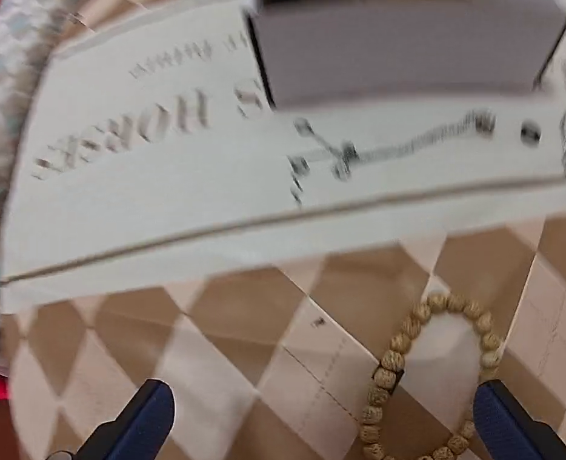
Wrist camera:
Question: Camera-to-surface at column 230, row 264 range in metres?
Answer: 0.18 meters.

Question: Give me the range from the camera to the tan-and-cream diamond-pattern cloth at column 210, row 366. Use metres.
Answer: 0.16 meters.

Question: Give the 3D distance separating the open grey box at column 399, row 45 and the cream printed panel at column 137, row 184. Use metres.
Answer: 0.17 meters.

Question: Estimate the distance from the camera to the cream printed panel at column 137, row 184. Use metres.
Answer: 0.21 meters.

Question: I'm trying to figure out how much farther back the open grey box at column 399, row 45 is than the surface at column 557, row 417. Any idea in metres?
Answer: 0.05 meters.

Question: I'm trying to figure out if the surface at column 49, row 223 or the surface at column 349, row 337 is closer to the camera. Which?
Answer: The surface at column 349, row 337.

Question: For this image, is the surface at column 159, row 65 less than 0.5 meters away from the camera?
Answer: Yes.

